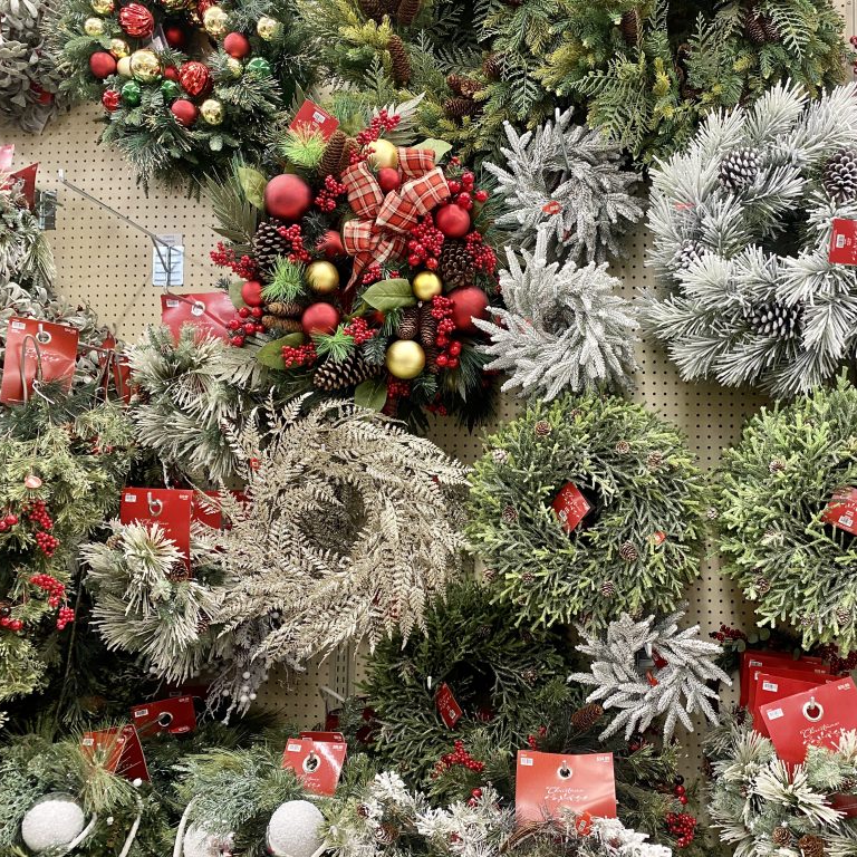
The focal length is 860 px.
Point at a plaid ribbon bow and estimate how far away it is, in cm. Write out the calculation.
Position in the image: (388, 206)
Endpoints: (349, 283), (434, 152)
Size in the image = sqrt((434 - 349)^2 + (283 - 152)^2) = 156 px
Physical size: about 29.5 cm
Distance from the camera = focal length * physical size / size in the image = 860 * 29.5 / 156 = 162.6 cm
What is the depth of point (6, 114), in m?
2.030
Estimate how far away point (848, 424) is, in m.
1.467
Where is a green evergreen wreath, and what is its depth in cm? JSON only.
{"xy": [828, 555], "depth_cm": 147.4}
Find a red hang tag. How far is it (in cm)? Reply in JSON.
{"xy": [817, 720], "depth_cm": 155.4}
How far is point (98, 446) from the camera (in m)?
1.679
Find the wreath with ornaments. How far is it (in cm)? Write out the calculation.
Position in the image: (364, 266)
Endpoints: (287, 133), (470, 425)
Size in the image = sqrt((470 - 287)^2 + (425 - 133)^2) = 345 px
Physical size: about 66.1 cm
Distance from the camera = focal length * physical size / size in the image = 860 * 66.1 / 345 = 164.8 cm
